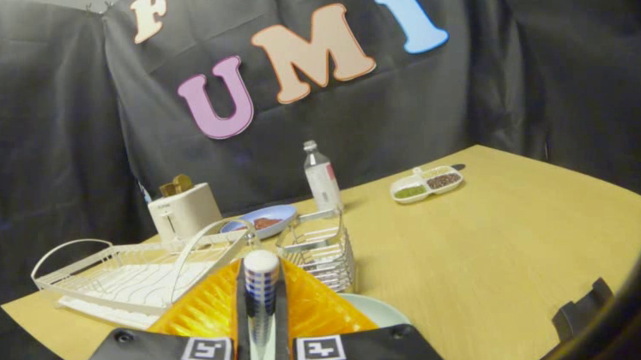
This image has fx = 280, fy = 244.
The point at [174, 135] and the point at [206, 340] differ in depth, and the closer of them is the point at [206, 340].
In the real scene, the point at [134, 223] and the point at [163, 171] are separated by 289 millimetres, point to point.
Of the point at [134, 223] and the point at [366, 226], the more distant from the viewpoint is the point at [134, 223].
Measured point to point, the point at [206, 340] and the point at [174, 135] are 1104 millimetres apart.
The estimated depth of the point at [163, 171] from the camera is 1029 millimetres.
